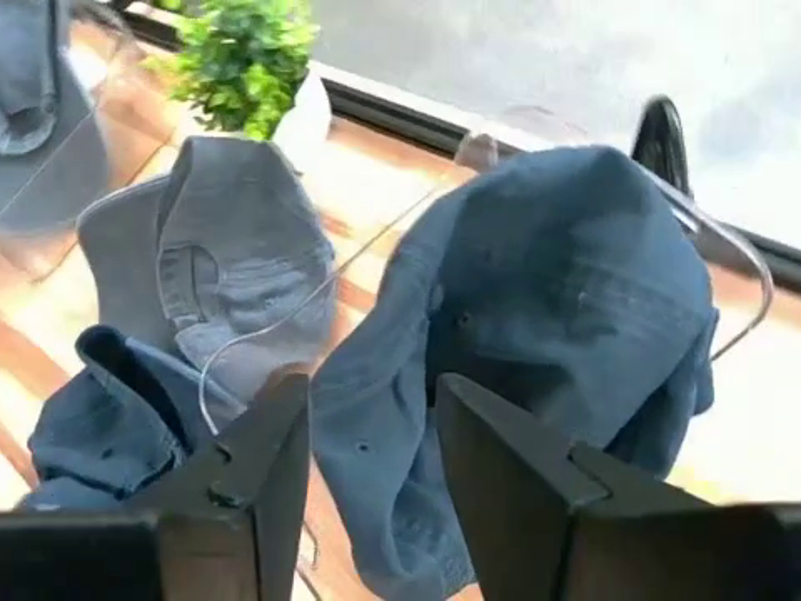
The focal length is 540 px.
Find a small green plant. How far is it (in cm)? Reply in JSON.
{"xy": [241, 64], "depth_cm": 35.8}
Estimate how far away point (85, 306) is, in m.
0.497
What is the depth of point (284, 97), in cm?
38.0
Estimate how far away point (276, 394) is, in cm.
9.3
